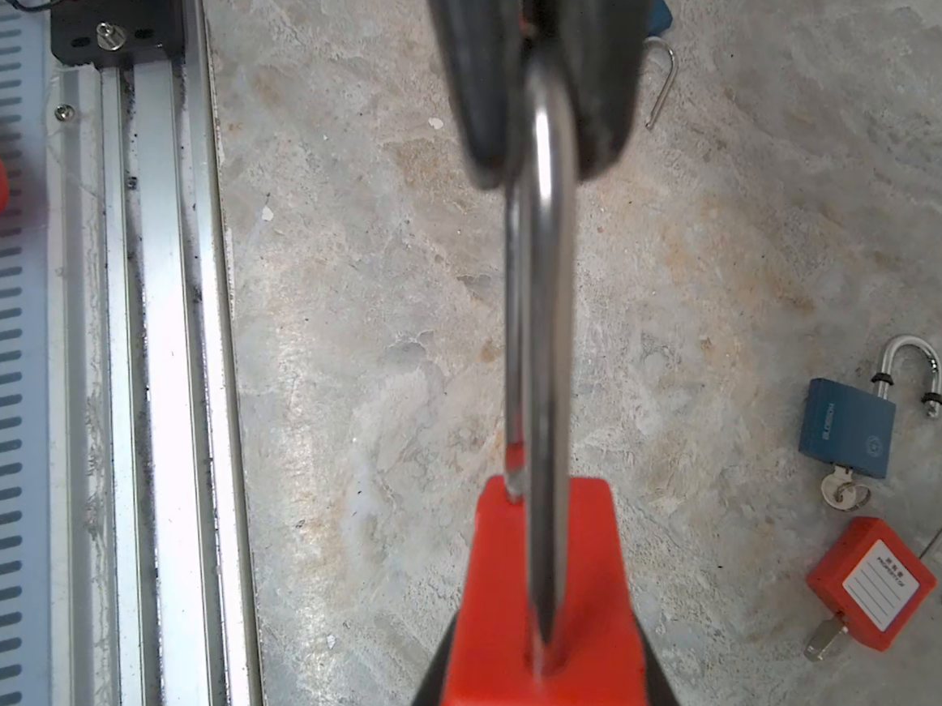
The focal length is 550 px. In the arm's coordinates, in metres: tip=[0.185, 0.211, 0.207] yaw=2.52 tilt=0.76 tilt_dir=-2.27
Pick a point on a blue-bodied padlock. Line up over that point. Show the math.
Blue-bodied padlock: pixel (848, 427)
Spot straight below the gripper: (523, 643)
Error right in the picture ≈ 0.186 m
Error up in the picture ≈ 0.057 m
Picture right, in the arm's axes = (cos(yaw), sin(yaw)) = (cos(2.52), sin(2.52)) = (-0.813, 0.582)
Picture up, in the arm's axes = (-sin(yaw), cos(yaw)) = (-0.582, -0.813)
Move = error right × picture right + error up × picture up = 0.186 × (-0.813, 0.582) + 0.057 × (-0.582, -0.813) = (-0.184, 0.062) m
New position = tip + move = (0.185, 0.211) + (-0.184, 0.062) = (0.001, 0.273) m
Length of the move = √((-0.184)² + 0.062²) = 0.194 m
Lined up to begin with (within 0.02 m)? 0.194 ≥ 0.02, so no
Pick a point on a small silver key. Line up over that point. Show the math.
Small silver key: pixel (842, 490)
Spot straight below the gripper: (523, 643)
Error right in the picture ≈ 0.186 m
Error up in the picture ≈ 0.027 m
Picture right, in the arm's axes = (cos(yaw), sin(yaw)) = (cos(2.52), sin(2.52)) = (-0.813, 0.582)
Picture up, in the arm's axes = (-sin(yaw), cos(yaw)) = (-0.582, -0.813)
Move = error right × picture right + error up × picture up = 0.186 × (-0.813, 0.582) + 0.027 × (-0.582, -0.813) = (-0.167, 0.086) m
New position = tip + move = (0.185, 0.211) + (-0.167, 0.086) = (0.018, 0.297) m
Length of the move = √((-0.167)² + 0.086²) = 0.188 m
Lined up to begin with (within 0.02 m)? 0.188 ≥ 0.02, so no
